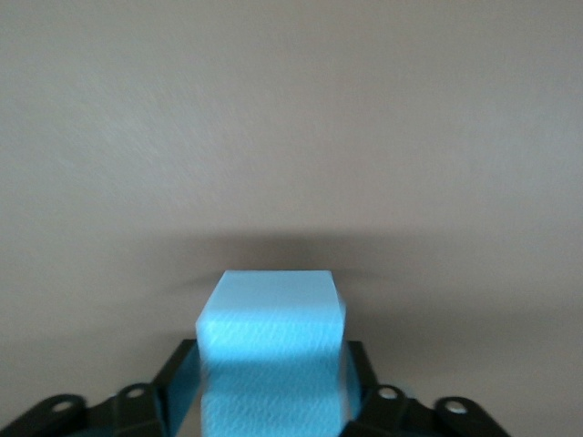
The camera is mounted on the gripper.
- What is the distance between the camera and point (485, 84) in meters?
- 0.216m.
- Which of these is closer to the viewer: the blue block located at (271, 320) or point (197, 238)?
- The blue block located at (271, 320).
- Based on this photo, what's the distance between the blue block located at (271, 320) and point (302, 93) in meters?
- 0.134m.
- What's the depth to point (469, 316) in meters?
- 0.236m.
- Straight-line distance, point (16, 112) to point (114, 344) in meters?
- 0.137m.
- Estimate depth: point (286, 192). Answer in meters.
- 0.213m.
